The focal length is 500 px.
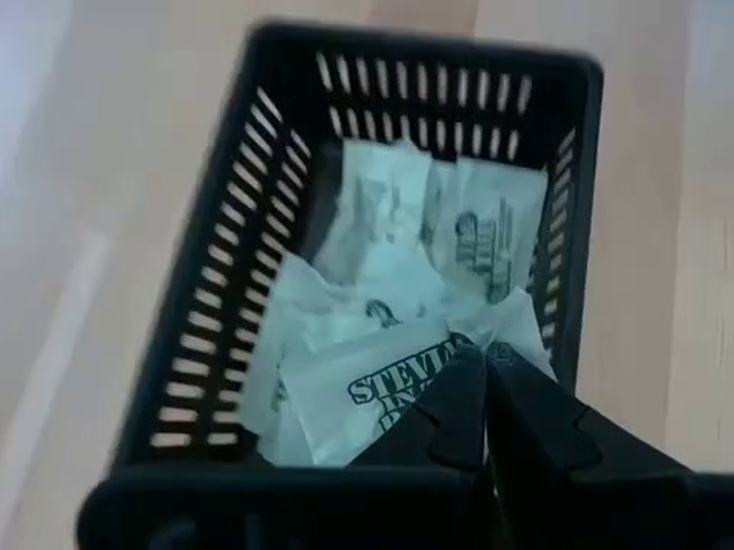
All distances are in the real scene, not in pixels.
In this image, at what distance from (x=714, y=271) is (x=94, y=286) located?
0.794 feet

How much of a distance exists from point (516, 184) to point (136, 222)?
154mm

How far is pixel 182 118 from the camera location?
0.227 metres

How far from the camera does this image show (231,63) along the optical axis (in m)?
0.233

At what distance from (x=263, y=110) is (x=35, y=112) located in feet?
0.442

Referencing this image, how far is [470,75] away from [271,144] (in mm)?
71

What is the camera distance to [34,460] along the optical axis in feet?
0.627

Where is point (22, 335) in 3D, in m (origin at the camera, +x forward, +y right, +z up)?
(0.207, -0.134, -0.024)

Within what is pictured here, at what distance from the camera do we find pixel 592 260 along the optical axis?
0.181m

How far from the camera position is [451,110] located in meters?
0.174

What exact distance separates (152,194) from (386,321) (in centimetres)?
12.8

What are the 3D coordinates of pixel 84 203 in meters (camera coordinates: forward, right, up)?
(0.221, -0.118, 0.030)

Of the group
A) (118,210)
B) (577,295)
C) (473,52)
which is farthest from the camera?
(118,210)

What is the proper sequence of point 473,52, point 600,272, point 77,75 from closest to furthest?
point 473,52 < point 600,272 < point 77,75

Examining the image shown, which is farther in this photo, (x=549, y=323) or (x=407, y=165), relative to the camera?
(x=407, y=165)

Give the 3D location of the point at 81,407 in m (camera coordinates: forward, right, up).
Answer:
(0.195, -0.105, -0.049)

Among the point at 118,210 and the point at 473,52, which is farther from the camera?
the point at 118,210

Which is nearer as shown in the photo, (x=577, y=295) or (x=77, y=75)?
(x=577, y=295)

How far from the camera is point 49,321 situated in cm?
20.7

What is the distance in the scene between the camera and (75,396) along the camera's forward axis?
19.6cm

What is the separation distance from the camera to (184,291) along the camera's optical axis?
14.5 cm

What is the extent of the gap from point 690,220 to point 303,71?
156 mm

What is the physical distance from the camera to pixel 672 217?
18.1 centimetres
